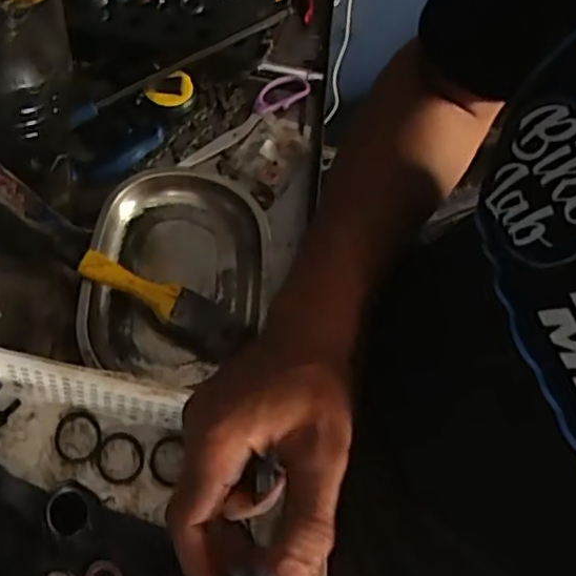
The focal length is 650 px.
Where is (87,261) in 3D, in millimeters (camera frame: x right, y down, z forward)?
(-165, -20, 529)

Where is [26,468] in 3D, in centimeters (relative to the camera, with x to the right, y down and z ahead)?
(-19.0, 13.0, 48.1)

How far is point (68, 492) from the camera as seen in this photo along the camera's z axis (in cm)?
44.3

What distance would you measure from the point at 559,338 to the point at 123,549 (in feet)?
1.090

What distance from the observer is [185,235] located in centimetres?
61.1

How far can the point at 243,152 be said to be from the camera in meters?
0.651

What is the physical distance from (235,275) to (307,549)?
0.988 ft

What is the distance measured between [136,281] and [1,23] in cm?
24.2

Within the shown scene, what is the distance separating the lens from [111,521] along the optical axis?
477 millimetres

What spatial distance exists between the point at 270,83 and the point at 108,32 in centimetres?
18.2

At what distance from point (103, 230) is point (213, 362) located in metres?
0.147

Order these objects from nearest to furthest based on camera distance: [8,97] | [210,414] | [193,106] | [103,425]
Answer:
[210,414], [8,97], [103,425], [193,106]

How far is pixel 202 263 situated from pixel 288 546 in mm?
316

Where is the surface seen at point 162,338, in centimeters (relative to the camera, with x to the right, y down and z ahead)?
(-10.7, 4.2, 56.0)

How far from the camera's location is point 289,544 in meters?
0.324

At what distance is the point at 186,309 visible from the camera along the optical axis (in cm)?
54.7

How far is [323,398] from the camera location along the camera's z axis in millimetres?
351

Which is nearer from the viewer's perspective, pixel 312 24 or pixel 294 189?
pixel 294 189

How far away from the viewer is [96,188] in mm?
596

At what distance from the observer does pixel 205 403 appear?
1.141 feet

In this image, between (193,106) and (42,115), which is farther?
(193,106)

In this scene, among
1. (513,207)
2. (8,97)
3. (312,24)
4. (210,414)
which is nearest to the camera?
(513,207)

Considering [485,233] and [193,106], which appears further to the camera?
[193,106]
